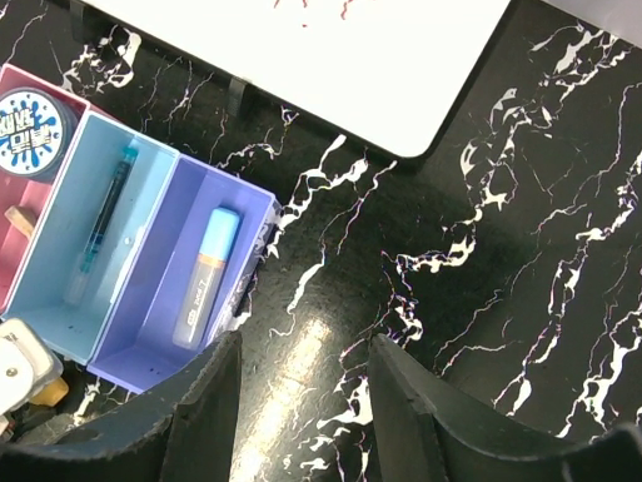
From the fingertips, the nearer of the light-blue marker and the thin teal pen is the light-blue marker.
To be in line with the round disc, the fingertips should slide 19.8 centimetres to the left.
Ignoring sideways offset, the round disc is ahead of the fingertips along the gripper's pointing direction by 22.5 centimetres.
